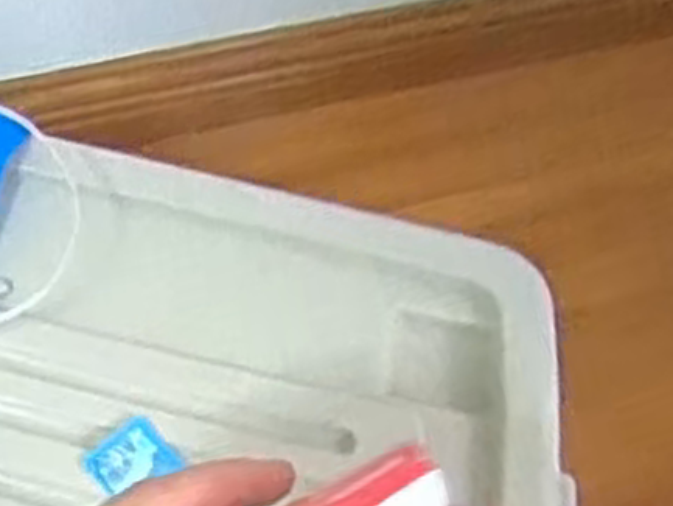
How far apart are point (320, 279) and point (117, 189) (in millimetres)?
117

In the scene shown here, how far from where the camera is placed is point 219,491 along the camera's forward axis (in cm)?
31.7

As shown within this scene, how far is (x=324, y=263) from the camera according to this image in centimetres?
64.4

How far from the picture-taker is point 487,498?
0.596 metres

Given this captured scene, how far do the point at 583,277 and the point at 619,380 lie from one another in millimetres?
117

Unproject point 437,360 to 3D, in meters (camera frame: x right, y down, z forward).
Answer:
(0.049, 0.055, 0.648)

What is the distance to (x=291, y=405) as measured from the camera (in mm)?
597

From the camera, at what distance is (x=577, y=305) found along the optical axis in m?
1.350

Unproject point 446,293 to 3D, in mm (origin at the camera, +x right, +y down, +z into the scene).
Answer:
(53, 21, 649)

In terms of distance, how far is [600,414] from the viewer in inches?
53.53

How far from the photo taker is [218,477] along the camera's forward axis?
0.320 meters

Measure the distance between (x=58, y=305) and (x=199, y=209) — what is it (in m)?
0.091

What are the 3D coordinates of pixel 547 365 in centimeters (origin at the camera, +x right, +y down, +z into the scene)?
(10.0, 5.6, 63.6)

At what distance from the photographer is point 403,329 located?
0.640 metres

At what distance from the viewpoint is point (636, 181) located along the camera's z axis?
131.2 centimetres

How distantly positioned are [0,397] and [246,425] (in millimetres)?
119
